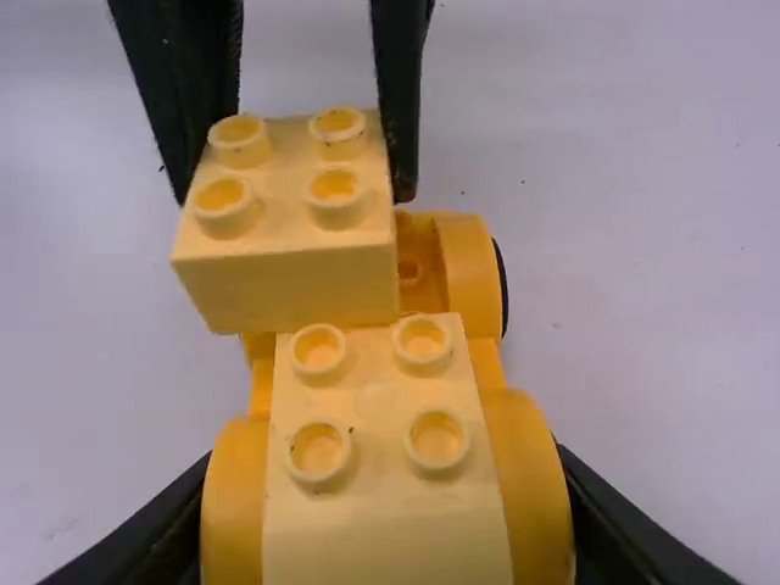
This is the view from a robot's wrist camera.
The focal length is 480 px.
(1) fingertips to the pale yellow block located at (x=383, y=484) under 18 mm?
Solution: no
